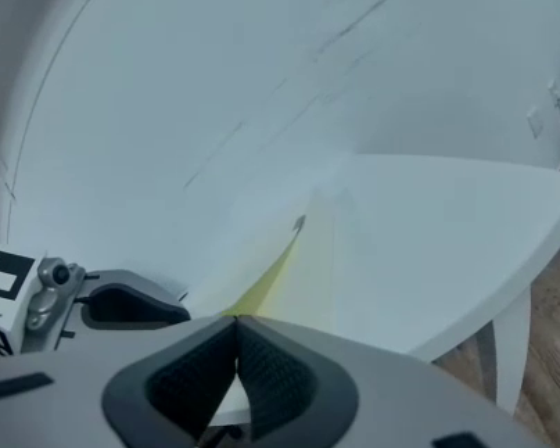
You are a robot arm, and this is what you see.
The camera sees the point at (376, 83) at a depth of 559 millimeters.
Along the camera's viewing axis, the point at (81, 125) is 637 millimeters out.
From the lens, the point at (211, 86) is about 586 millimeters away.
